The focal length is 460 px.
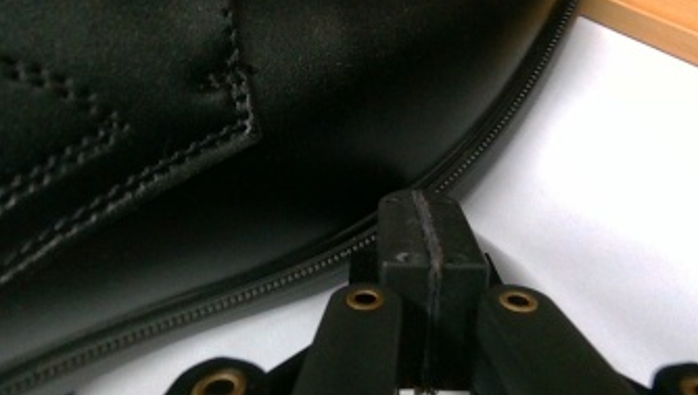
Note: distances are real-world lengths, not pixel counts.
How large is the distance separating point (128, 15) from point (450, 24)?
74 mm

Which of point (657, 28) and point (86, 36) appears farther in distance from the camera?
point (657, 28)

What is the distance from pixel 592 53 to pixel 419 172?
84 millimetres

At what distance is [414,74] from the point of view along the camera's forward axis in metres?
0.114

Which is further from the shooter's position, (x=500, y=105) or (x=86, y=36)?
(x=500, y=105)

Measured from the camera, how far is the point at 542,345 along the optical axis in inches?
2.36

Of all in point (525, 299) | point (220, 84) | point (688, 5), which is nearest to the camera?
point (525, 299)

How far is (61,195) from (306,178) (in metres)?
0.048

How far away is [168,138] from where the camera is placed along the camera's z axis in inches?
3.75

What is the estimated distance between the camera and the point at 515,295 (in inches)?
2.79

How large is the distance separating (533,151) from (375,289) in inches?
3.26

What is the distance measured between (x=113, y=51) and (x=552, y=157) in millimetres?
115

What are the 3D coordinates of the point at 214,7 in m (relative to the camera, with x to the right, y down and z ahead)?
(-0.027, -0.038, 0.092)

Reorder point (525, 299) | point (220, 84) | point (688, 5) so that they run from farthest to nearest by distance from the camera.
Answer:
point (688, 5), point (220, 84), point (525, 299)

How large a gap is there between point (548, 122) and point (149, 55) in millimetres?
111

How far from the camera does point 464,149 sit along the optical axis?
0.370 feet

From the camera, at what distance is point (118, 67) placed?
0.088 m

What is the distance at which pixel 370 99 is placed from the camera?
0.364 ft

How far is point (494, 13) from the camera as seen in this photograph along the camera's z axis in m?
0.122

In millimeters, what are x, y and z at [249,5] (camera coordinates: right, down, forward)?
(-20, -40, 94)

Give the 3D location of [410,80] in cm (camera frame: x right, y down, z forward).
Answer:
(1.6, -3.0, 11.4)

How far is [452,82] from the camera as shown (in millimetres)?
99
